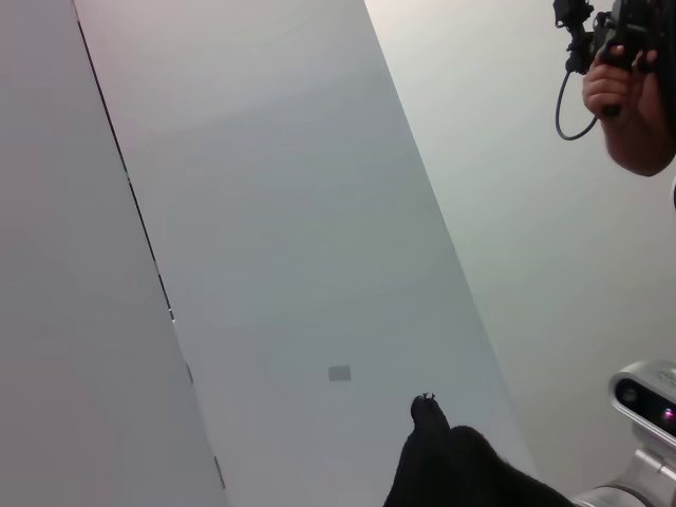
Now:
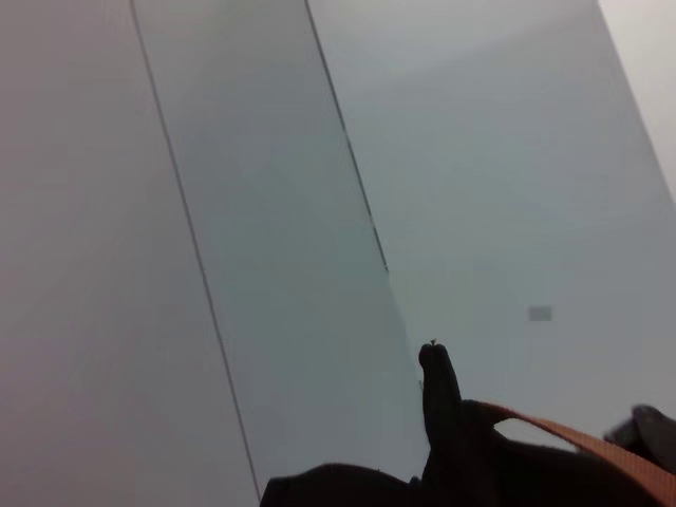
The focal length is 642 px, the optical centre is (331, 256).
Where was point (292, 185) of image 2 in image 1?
[58, 238]
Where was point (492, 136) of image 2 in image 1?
[288, 189]
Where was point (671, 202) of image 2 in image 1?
[456, 258]
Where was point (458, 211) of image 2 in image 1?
[255, 267]
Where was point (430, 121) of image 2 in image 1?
[223, 171]
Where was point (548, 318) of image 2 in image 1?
[347, 377]
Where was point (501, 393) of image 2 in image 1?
[302, 461]
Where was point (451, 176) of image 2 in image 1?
[246, 230]
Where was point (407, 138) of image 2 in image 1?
[198, 188]
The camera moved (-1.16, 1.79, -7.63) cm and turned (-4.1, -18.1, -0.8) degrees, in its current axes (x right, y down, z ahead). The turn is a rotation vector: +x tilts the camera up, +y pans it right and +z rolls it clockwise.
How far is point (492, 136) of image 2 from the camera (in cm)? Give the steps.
In image 1: (288, 189)
Lens distortion: small
Without the rotation = (288, 189) rotated by (4.1, 18.1, 0.8) degrees = (496, 140)
Shift in x = 496 - 492 = 4 px, too small to triangulate
Depth ≈ 96.3 cm
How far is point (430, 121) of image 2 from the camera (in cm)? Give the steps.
In image 1: (223, 171)
Lens distortion: small
Without the rotation = (223, 171) rotated by (4.1, 18.1, 0.8) degrees = (429, 124)
Shift in y = 124 - 121 = 3 px, too small to triangulate
Depth ≈ 100.6 cm
